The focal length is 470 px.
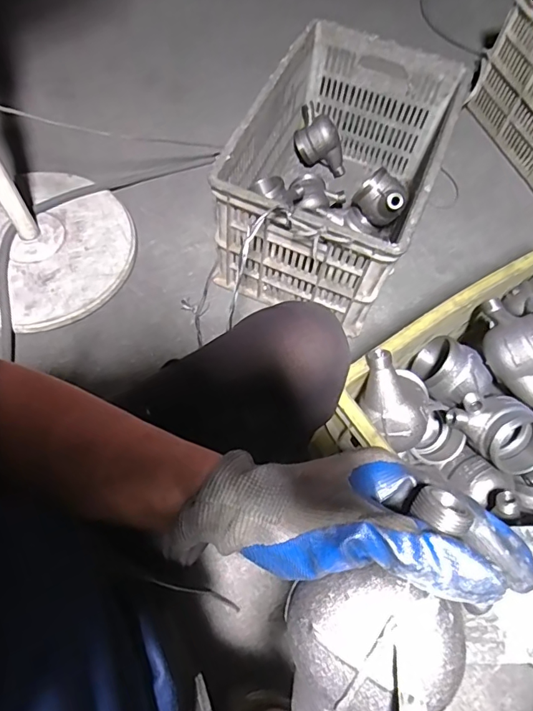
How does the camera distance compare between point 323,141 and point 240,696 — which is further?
point 323,141

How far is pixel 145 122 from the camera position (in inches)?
45.75

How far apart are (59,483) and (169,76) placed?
1.181 meters

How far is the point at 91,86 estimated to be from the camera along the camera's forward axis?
114.4 centimetres

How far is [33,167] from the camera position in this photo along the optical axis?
1080 mm

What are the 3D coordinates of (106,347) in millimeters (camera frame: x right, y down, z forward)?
(-303, -14, 879)

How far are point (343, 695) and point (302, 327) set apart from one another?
265mm

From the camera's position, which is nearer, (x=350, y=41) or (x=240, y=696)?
(x=240, y=696)

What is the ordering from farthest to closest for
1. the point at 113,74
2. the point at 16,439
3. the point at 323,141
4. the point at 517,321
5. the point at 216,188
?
the point at 113,74
the point at 323,141
the point at 216,188
the point at 517,321
the point at 16,439

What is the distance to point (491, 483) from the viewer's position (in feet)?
1.936

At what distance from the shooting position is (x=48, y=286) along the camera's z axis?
0.881 metres

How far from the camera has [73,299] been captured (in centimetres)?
88.2

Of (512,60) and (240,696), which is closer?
(240,696)

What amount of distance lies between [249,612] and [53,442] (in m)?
0.572

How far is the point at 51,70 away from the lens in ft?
3.615

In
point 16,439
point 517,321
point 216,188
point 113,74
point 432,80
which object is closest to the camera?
point 16,439

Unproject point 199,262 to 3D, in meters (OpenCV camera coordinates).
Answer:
(-0.139, -0.189, 0.967)

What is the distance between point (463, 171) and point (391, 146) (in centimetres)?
20.7

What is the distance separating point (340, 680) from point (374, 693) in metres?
0.015

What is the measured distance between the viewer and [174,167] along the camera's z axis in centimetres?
105.8

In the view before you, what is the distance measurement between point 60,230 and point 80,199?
0.091 meters

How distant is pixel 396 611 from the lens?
7.72 inches

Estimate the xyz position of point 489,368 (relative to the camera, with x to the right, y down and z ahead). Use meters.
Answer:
(0.283, 0.018, 0.608)
